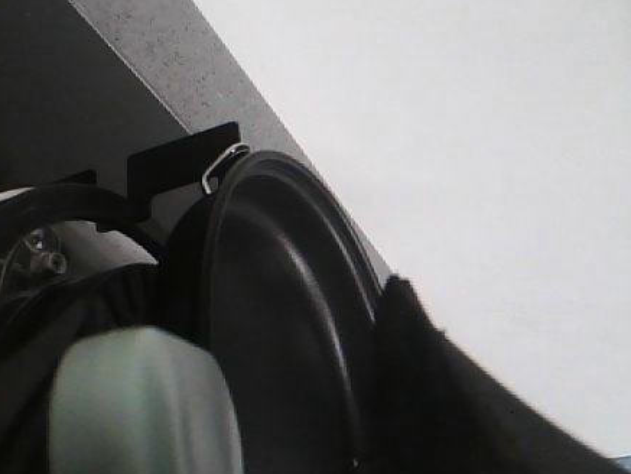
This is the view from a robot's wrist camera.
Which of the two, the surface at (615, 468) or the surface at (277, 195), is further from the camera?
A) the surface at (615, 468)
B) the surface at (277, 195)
B
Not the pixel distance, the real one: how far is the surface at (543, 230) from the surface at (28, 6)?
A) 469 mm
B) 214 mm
A
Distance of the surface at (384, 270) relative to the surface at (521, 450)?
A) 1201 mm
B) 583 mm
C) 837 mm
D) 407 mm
B
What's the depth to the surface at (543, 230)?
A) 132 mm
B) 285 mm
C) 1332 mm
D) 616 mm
D
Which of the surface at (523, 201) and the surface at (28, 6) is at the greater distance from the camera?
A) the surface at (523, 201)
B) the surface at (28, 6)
A
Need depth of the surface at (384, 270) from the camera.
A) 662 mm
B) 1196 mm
A
